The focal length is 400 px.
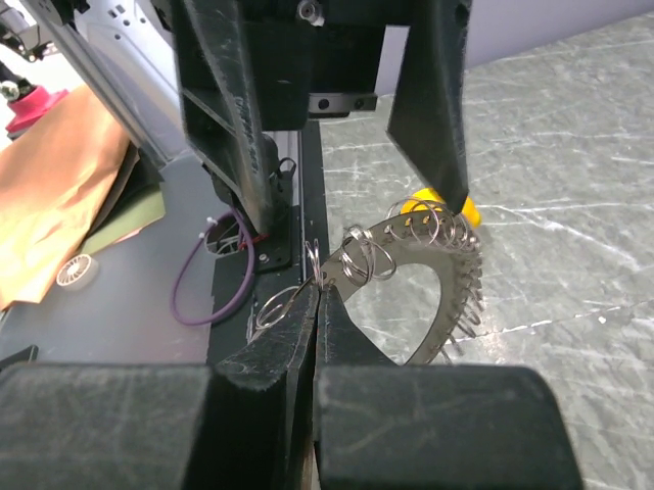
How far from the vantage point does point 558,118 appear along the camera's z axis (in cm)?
55.9

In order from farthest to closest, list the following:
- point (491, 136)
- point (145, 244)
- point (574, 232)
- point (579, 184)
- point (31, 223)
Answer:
1. point (31, 223)
2. point (145, 244)
3. point (491, 136)
4. point (579, 184)
5. point (574, 232)

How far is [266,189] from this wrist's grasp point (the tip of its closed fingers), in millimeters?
43

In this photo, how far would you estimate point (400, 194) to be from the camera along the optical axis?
0.556 m

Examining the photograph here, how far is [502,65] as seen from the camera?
685mm

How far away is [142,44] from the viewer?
43.2 centimetres

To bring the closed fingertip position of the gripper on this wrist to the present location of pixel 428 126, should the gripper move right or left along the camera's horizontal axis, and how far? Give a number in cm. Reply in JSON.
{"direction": "right", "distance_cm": 4.6}

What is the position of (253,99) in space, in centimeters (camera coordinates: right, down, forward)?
(-2.8, -5.0, 13.8)

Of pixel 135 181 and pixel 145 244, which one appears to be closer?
pixel 145 244

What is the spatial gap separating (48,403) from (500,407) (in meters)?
0.036

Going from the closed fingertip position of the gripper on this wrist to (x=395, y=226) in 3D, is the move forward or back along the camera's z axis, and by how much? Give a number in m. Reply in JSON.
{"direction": "forward", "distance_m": 0.021}

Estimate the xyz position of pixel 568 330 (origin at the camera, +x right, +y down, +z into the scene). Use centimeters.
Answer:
(21.8, 8.1, 37.1)

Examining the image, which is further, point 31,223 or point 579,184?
point 31,223

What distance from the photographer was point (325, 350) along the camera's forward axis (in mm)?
85

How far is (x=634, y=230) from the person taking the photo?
0.416m

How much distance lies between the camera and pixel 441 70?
0.161 m

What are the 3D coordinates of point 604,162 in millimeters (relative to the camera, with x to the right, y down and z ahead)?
(329, -98, 485)

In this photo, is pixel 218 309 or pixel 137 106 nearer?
pixel 218 309

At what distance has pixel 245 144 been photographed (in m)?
0.136

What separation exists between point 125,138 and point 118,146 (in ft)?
0.072

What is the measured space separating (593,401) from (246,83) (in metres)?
0.361

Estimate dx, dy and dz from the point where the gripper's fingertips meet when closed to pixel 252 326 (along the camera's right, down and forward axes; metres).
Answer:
(-0.092, 0.080, 0.328)

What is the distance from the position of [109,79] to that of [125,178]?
17.3cm

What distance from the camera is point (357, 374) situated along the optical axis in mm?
34

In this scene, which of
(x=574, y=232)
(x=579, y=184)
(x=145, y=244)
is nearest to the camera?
(x=574, y=232)

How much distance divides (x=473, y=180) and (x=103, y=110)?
0.753 metres
